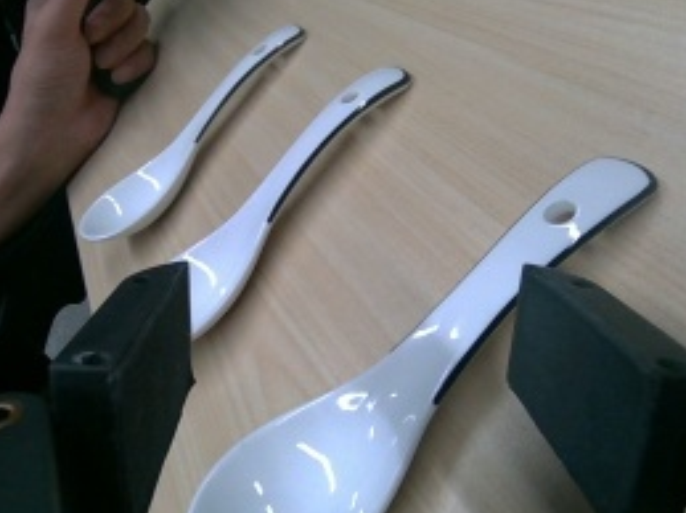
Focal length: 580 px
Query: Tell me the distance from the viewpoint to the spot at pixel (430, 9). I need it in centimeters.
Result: 20.9 centimeters
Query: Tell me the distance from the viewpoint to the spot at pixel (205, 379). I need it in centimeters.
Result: 19.1 centimeters
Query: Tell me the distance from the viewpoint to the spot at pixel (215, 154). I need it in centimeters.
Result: 25.6 centimeters
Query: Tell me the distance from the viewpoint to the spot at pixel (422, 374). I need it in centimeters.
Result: 13.2 centimeters
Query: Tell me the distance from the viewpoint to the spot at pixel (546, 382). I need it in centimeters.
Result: 9.1 centimeters
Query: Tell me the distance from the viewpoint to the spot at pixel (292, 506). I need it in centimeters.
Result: 13.0 centimeters
